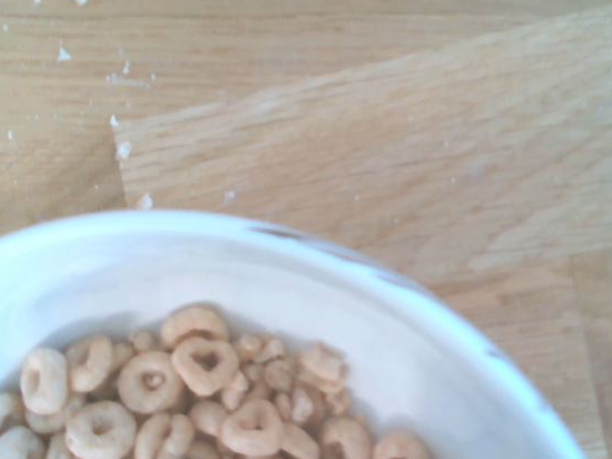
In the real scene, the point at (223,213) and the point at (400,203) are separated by 4.1 cm, point to point.
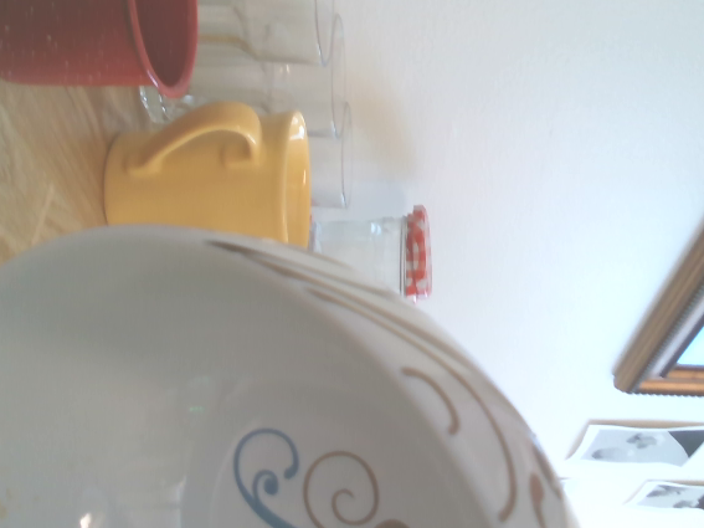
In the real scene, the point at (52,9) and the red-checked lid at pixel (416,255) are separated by 39.0 cm, point to point.
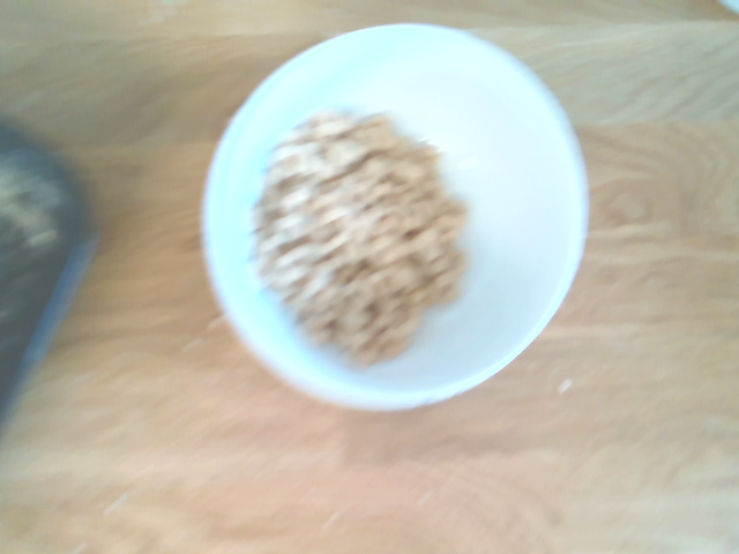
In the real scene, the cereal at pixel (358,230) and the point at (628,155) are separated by 13.8 cm, point to point.
